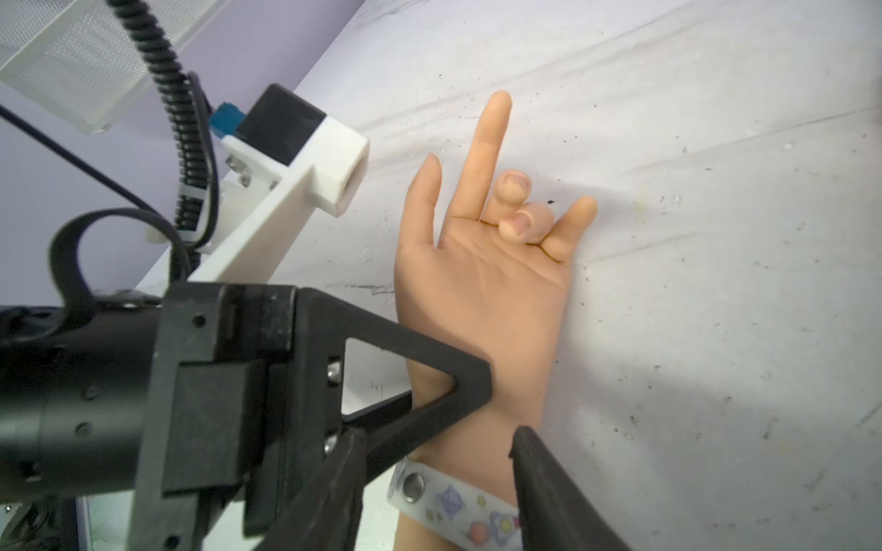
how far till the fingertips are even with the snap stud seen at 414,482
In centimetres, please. 0.9 centimeters
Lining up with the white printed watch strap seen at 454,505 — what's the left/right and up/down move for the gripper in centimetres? Right by 0.6 centimeters, then down by 3.6 centimeters
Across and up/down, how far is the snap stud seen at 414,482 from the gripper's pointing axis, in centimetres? Left by 0.9 centimeters, then down by 3.3 centimeters
